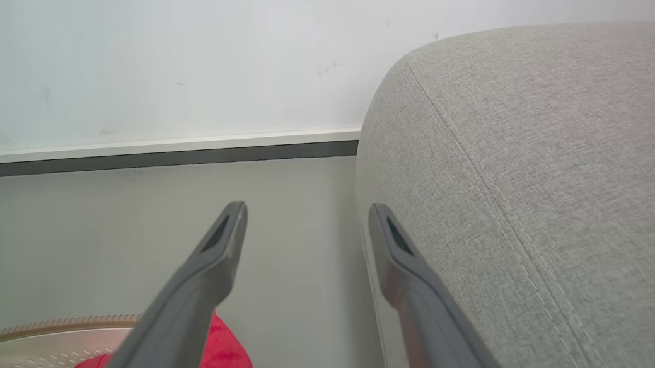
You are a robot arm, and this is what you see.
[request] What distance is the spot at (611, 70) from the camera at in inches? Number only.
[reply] 8.2
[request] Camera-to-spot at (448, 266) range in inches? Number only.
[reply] 7.0
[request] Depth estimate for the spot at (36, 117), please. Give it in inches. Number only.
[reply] 23.8
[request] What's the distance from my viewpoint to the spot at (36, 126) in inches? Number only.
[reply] 24.4
